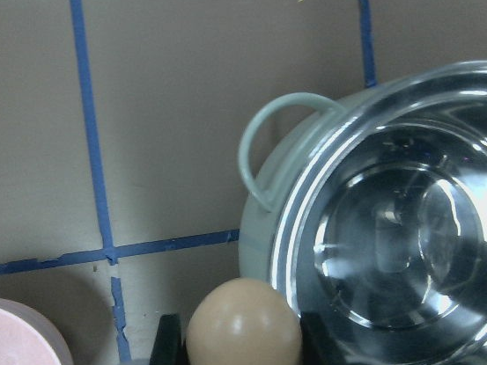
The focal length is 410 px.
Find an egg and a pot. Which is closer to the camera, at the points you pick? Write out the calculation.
Egg: at (243, 336), depth ≈ 13.5 cm
Pot: at (365, 222), depth ≈ 32.0 cm
Comparison: 13.5 < 32.0
Closer: egg
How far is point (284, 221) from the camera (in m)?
0.226
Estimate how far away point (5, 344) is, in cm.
35.0
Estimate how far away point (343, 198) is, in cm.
31.6
